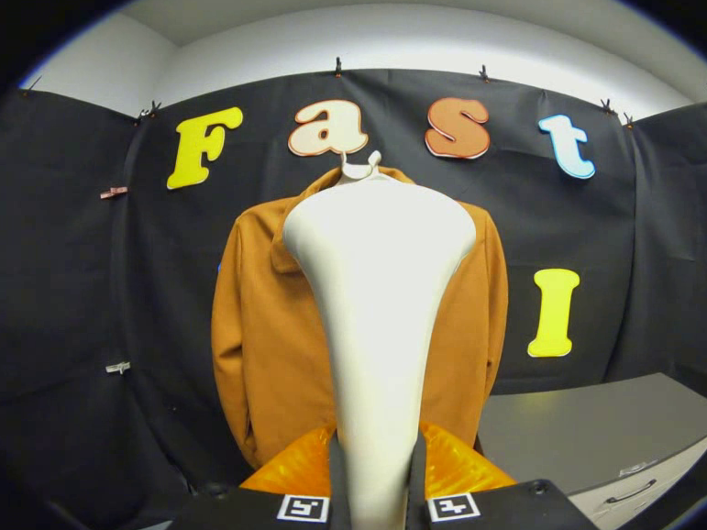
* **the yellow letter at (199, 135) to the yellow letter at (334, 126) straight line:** 19.0 inches
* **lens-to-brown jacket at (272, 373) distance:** 15.7 inches
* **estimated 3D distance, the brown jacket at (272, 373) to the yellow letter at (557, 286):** 32.4 inches
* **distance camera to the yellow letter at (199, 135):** 29.3 inches
